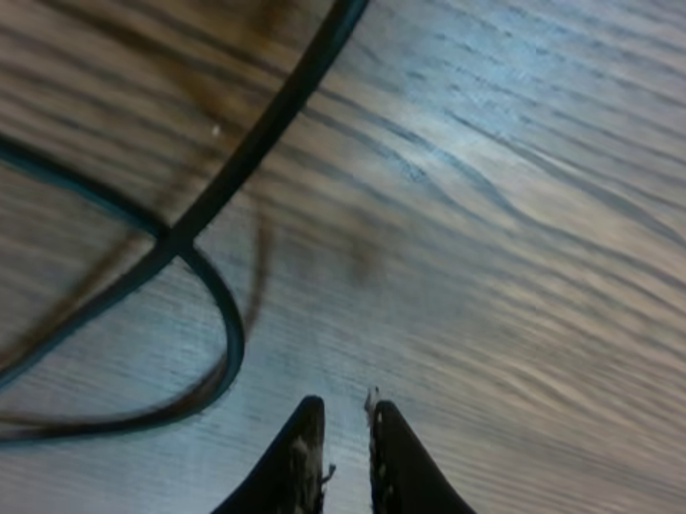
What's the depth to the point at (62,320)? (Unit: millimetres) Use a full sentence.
The point at (62,320) appears at a camera distance of 119 mm.

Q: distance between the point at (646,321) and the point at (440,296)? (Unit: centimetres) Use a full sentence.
Measured point to point, the point at (646,321) and the point at (440,296) are 6.0 cm apart.

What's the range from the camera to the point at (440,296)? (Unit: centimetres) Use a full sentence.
From the lens, the point at (440,296) is about 12.1 cm away.

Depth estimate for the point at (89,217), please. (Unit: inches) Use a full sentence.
The distance between the lens and the point at (89,217) is 4.3 in.

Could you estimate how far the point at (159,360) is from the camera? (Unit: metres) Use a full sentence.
From where the picture was taken, the point at (159,360) is about 0.125 m away.

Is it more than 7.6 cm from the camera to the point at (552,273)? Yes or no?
Yes.

